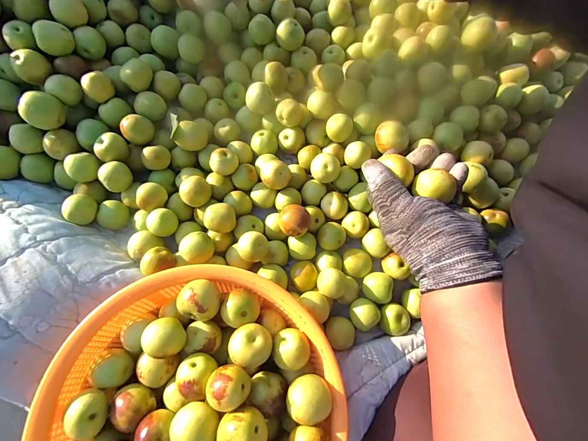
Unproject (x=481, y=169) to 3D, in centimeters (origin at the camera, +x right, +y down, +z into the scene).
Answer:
(22.7, -6.2, 35.8)

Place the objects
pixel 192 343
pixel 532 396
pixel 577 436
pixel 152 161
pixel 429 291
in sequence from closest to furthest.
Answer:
pixel 577 436 < pixel 532 396 < pixel 429 291 < pixel 192 343 < pixel 152 161

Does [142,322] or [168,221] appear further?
[168,221]

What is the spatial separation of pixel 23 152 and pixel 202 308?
309 millimetres

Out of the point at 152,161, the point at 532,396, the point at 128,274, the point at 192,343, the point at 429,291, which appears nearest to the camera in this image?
the point at 532,396

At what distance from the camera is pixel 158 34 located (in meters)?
0.397

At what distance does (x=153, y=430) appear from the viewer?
254 mm

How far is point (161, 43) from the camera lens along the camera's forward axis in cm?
40.2

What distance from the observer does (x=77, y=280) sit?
306 mm

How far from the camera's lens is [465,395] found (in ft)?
0.673

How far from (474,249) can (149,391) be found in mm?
322

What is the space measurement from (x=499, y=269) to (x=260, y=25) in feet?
1.365

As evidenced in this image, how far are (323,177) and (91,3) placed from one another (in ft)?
1.228

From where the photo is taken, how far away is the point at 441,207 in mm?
254

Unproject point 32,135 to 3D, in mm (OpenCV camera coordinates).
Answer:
(-318, -103, 360)

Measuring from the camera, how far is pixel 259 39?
427 mm

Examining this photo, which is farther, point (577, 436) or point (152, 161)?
point (152, 161)

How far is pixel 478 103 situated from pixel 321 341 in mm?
371

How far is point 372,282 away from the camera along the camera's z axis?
1.153 feet

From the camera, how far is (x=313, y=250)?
0.365 meters

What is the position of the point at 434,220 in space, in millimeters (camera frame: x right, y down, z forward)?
(118, 0, 249)

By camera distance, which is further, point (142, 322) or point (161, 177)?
point (161, 177)

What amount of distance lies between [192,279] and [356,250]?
0.195 meters
